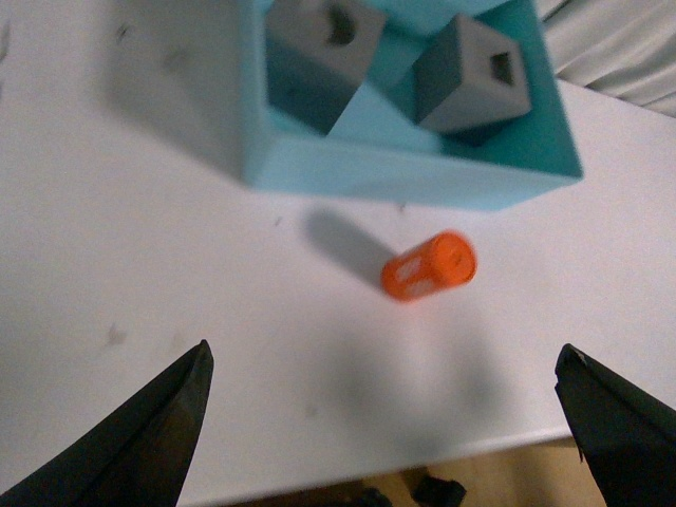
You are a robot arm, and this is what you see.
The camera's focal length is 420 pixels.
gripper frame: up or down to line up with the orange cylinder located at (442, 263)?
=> down
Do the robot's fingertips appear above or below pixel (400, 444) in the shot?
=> above
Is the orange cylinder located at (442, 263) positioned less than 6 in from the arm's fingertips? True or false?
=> false
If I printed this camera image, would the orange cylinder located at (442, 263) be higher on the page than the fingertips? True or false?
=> true
